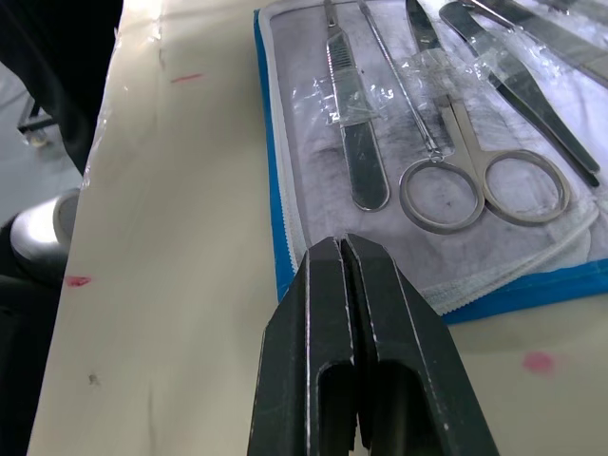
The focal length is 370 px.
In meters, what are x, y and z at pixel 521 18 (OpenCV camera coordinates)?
(0.089, -0.083, 0.149)

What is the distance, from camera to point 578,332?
8.3 centimetres

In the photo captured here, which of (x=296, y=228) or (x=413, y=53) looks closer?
(x=296, y=228)

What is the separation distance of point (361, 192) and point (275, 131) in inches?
1.65

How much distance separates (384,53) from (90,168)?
0.126 m

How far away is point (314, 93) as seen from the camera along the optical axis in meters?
0.140

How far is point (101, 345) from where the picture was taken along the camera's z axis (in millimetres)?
103

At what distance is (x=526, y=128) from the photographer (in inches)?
4.61

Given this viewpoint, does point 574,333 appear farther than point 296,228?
No

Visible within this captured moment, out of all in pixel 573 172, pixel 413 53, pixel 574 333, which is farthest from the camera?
pixel 413 53

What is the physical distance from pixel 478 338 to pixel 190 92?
0.150 meters

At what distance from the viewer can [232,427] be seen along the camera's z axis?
0.085 m

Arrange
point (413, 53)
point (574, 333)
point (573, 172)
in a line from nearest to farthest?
point (574, 333), point (573, 172), point (413, 53)

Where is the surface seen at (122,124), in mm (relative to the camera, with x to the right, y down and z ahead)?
(-79, -44, 163)

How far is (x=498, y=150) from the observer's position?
0.372 feet

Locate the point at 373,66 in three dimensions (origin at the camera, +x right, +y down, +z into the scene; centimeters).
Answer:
(2.8, -6.2, 14.4)

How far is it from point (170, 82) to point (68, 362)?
130 mm

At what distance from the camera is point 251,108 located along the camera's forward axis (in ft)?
0.487

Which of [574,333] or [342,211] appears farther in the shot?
[342,211]

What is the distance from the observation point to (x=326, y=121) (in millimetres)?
130

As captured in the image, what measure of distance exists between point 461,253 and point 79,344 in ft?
0.353

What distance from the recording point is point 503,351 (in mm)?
83
